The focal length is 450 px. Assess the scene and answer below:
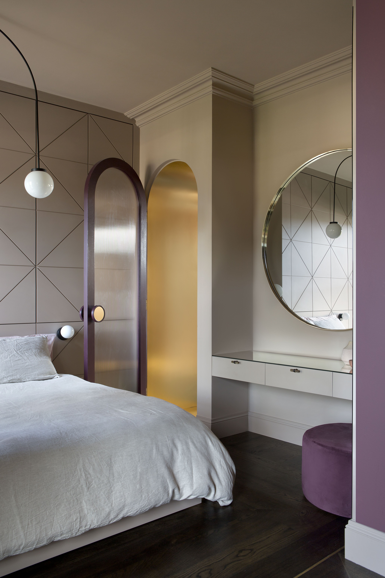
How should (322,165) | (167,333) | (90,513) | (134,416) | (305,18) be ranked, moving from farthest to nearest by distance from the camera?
(167,333)
(322,165)
(305,18)
(134,416)
(90,513)

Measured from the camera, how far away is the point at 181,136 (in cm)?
404

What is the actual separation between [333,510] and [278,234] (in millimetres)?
2142

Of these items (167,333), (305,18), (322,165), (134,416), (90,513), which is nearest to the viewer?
(90,513)

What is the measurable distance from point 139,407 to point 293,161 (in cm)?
238

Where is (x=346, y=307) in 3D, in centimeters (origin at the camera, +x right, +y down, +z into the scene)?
(114, 13, 333)

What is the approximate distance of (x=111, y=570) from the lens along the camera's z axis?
1937 millimetres

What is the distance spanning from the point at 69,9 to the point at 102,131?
4.93 ft

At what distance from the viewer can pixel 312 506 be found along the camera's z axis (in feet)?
8.36

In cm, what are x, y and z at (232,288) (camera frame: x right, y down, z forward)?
(34, 0, 386)

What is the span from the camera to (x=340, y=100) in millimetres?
3379

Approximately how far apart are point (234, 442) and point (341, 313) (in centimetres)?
134

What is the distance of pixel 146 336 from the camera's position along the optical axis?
4117 millimetres

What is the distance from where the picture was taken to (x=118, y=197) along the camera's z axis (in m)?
3.90

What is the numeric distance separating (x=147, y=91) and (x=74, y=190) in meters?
1.08

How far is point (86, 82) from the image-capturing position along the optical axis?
3785mm

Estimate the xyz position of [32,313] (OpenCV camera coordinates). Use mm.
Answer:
(-1350, 205, 3799)

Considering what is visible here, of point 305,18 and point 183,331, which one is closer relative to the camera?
point 305,18

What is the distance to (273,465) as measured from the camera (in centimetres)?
314

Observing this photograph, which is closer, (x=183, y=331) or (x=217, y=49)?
(x=217, y=49)

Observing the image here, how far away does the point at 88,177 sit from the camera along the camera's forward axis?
3.66 meters

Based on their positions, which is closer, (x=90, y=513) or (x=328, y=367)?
(x=90, y=513)

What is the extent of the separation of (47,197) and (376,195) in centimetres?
283
